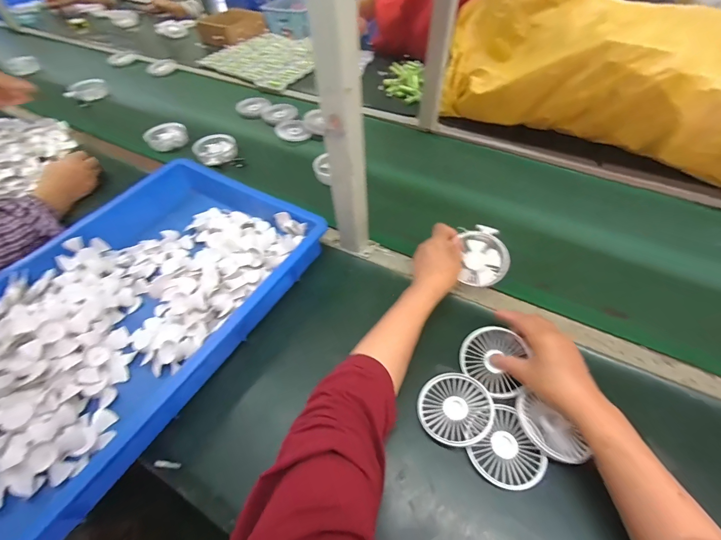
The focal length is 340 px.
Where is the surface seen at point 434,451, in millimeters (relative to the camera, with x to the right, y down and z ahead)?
(89, 219, 405)

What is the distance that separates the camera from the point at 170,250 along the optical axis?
1.899 ft

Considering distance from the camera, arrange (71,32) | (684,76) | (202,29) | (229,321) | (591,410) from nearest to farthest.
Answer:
(591,410)
(229,321)
(684,76)
(202,29)
(71,32)

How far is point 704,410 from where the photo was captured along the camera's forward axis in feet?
1.274

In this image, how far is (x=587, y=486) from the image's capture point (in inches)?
14.43

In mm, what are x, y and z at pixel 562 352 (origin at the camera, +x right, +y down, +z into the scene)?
(228, 93, 378)

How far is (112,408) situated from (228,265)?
234mm

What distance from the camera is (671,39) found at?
0.619 meters

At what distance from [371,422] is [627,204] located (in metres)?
0.640

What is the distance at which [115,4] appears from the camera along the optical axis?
1579mm

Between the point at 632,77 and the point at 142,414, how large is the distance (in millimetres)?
939

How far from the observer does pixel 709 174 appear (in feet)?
2.061

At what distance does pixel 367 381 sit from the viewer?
34.8cm

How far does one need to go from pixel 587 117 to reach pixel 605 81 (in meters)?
0.068

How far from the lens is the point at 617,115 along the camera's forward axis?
646 millimetres

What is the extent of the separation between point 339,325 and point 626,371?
385 mm

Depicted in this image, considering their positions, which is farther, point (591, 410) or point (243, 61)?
point (243, 61)

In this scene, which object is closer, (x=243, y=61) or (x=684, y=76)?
(x=684, y=76)

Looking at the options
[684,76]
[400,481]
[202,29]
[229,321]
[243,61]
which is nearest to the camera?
[400,481]

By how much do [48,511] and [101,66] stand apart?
4.346 feet

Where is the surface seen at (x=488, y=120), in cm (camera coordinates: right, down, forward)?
(30.0, -35.2, 78.9)

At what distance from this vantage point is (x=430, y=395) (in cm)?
43.5
